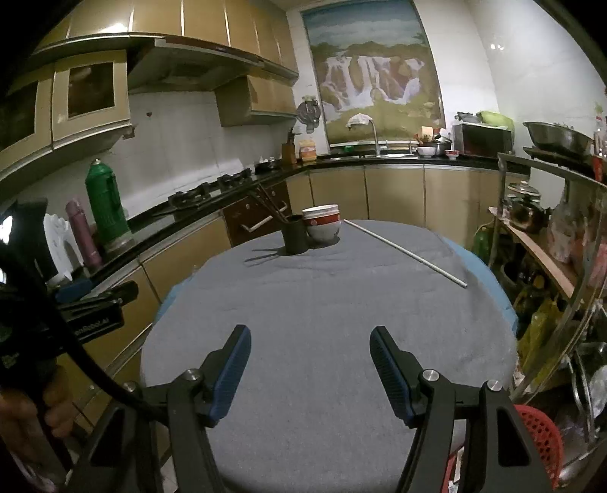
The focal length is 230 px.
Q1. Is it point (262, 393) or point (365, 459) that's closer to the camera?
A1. point (365, 459)

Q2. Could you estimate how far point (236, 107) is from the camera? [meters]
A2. 1.39 m

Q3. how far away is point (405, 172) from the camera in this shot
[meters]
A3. 1.42 m

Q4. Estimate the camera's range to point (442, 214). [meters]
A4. 1.44 m

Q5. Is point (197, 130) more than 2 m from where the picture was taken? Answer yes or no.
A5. no

